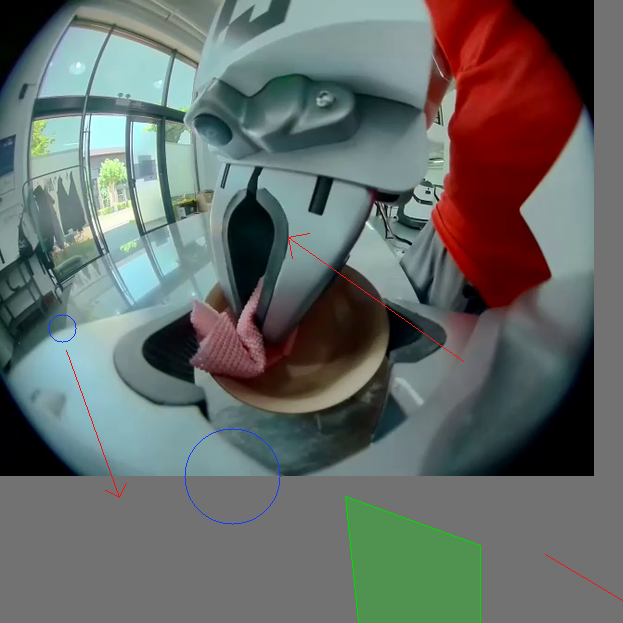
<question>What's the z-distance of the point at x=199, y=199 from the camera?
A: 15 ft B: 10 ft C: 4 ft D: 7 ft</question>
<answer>B</answer>
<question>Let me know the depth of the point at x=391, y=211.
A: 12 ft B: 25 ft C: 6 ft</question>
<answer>A</answer>
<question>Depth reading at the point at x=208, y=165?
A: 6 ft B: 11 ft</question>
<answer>B</answer>
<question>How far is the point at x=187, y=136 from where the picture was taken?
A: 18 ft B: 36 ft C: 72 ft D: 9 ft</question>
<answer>D</answer>
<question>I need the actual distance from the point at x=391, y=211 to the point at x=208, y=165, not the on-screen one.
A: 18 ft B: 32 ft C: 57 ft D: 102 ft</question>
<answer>A</answer>
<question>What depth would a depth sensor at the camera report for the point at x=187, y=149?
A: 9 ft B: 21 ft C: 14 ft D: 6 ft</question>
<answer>A</answer>
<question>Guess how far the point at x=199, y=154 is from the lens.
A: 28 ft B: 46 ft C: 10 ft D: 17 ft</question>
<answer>C</answer>
